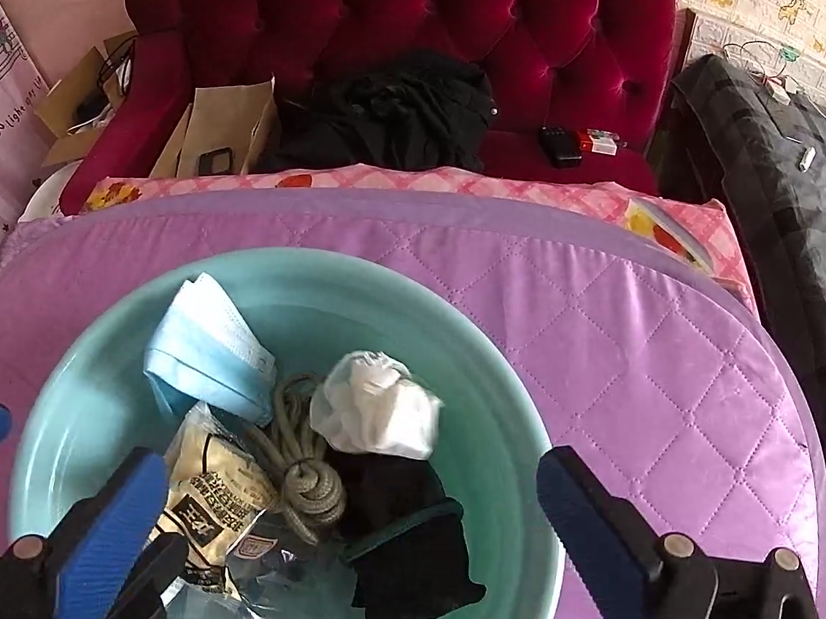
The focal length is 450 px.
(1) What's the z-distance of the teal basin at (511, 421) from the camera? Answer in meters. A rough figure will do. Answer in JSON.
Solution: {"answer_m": 0.17}
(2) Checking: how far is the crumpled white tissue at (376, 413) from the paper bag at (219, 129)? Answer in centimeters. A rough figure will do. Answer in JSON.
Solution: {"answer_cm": 91}
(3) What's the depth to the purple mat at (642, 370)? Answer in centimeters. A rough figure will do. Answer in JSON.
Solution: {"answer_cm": 25}
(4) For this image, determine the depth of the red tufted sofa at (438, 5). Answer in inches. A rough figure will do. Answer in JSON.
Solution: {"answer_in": 29}
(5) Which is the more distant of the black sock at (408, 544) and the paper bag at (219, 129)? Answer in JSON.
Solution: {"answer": "paper bag"}
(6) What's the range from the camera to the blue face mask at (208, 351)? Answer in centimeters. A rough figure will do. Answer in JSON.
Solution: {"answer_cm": 21}
